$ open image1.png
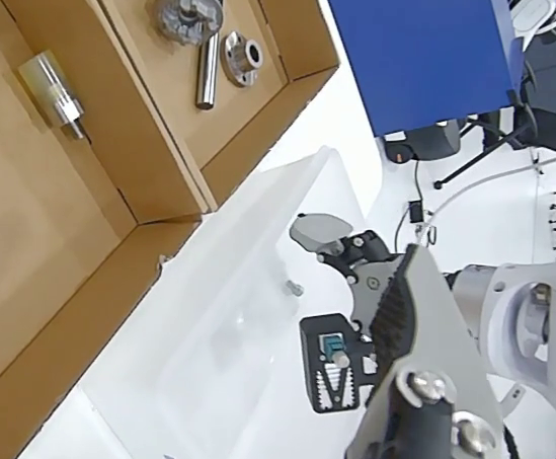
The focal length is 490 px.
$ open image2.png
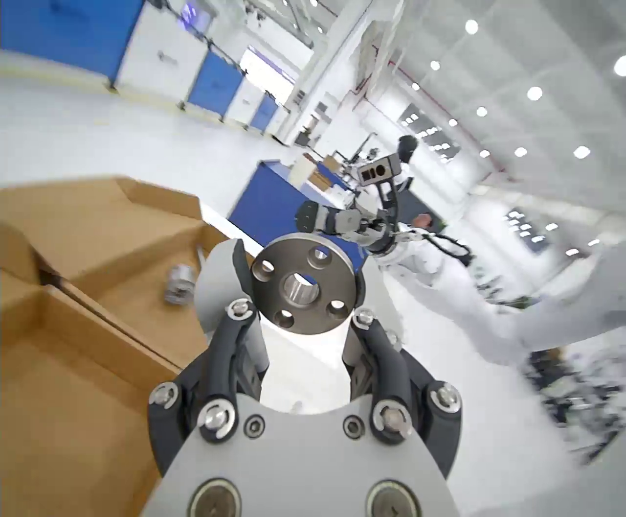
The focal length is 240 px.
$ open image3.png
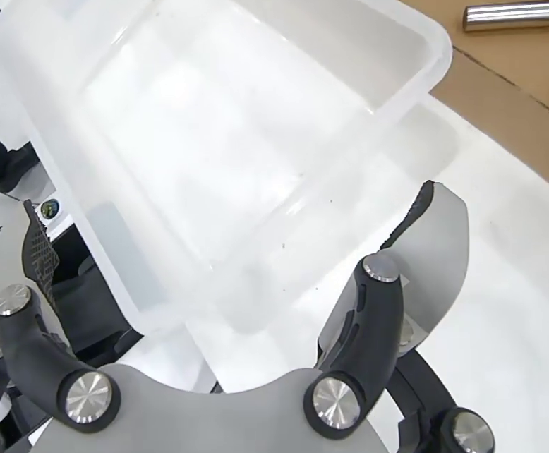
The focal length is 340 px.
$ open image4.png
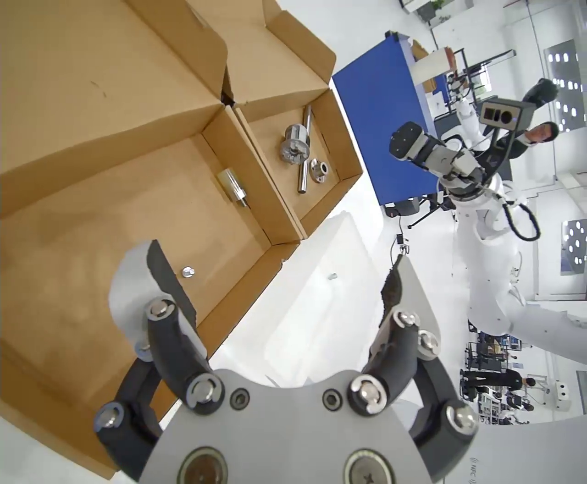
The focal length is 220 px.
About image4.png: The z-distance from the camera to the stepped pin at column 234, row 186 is 12.4 inches.
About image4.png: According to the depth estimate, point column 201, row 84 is 10.0 inches from the camera.
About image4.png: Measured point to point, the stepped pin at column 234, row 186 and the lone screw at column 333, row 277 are 12.0 inches apart.
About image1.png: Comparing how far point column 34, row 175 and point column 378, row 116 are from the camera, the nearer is point column 34, row 175.
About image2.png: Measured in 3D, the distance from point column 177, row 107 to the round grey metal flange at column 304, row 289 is 187.5 inches.
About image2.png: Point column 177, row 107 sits 142.4 inches from the camera.
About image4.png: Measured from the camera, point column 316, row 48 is 17.5 inches away.
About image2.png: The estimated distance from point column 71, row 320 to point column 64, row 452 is 5.2 inches.
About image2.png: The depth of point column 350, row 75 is 272.4 inches.
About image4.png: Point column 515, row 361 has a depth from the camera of 182.6 inches.
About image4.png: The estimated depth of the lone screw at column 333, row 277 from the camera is 19.8 inches.
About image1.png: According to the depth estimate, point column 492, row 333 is 14.3 inches from the camera.
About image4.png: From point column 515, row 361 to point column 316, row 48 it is 292.8 inches.
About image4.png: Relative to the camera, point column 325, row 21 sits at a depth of 81.7 inches.
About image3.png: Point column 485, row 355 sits 8.4 inches from the camera.
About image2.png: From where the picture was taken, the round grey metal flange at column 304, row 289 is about 5.0 inches away.
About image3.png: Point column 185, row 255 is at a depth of 10.6 inches.
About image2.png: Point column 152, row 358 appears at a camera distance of 10.1 inches.
